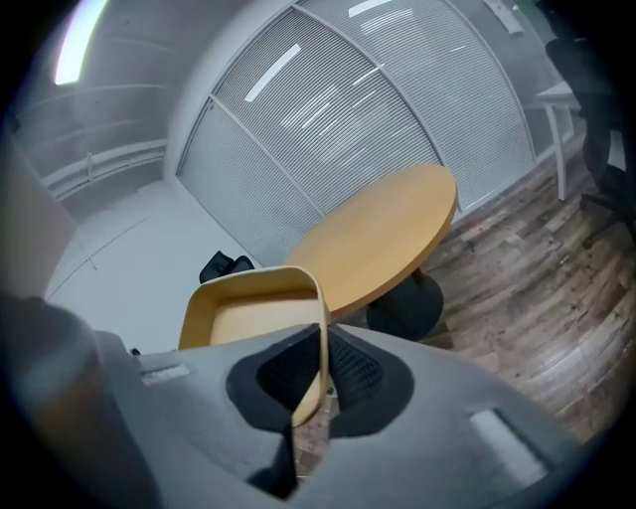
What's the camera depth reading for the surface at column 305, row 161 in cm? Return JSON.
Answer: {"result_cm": 121.6}
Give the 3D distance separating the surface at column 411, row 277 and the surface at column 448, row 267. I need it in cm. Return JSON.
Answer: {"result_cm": 30.6}
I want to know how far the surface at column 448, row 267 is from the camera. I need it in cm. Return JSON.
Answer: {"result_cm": 95.5}
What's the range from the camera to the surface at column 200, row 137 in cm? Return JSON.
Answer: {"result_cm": 118.4}
